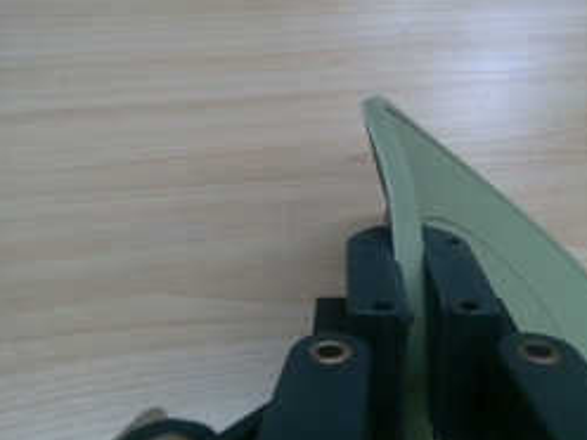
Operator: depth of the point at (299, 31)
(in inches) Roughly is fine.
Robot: 12
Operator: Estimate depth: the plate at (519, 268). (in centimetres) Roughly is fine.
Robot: 15
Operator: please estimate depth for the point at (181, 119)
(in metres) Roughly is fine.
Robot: 0.25
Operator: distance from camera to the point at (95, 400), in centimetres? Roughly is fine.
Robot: 17
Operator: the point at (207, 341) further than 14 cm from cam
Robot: Yes
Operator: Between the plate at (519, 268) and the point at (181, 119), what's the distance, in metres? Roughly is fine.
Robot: 0.16
